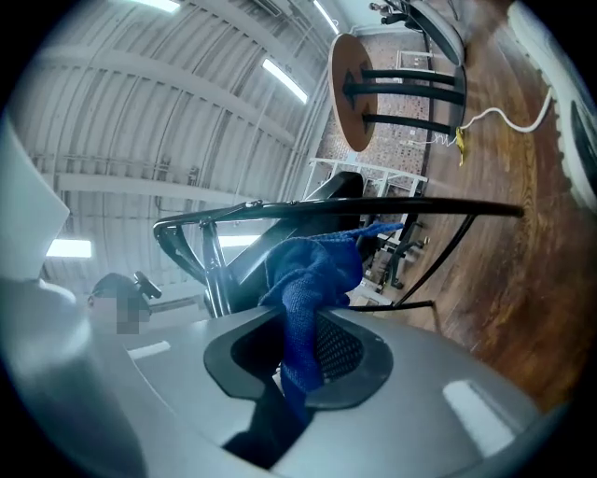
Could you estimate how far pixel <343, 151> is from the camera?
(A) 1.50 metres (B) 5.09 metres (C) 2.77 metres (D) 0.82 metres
C
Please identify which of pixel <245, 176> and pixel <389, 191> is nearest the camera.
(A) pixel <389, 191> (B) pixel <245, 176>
A
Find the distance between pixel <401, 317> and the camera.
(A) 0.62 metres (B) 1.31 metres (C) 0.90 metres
A
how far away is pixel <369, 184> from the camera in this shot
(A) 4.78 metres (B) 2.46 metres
B
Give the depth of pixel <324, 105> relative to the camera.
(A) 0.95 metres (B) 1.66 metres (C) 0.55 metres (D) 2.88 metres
D
